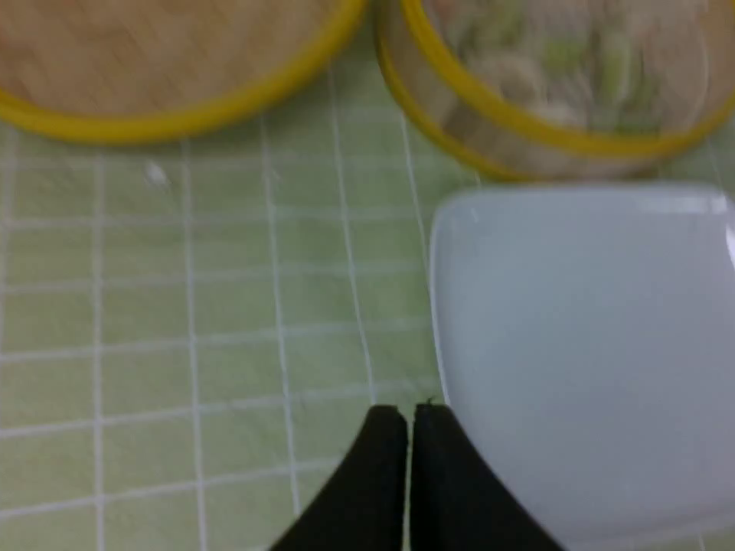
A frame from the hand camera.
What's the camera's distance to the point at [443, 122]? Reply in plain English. The z-distance from the camera to the point at [443, 122] is 17.9 inches.
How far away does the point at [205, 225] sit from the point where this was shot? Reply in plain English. In this image, the depth of the point at [205, 225] is roughly 16.9 inches.
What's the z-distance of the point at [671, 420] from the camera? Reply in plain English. The depth of the point at [671, 420] is 17.2 inches.
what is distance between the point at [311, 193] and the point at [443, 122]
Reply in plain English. The direct distance between the point at [311, 193] and the point at [443, 122] works out to 3.9 inches.
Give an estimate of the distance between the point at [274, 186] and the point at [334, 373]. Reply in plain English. The point at [334, 373] lies at a distance from the point at [274, 186] of about 5.1 inches.
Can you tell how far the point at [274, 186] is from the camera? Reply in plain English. As far as I can tell, the point at [274, 186] is 17.8 inches from the camera.
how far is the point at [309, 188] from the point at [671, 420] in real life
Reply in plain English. Taking depth into account, the point at [671, 420] and the point at [309, 188] are 10.9 inches apart.
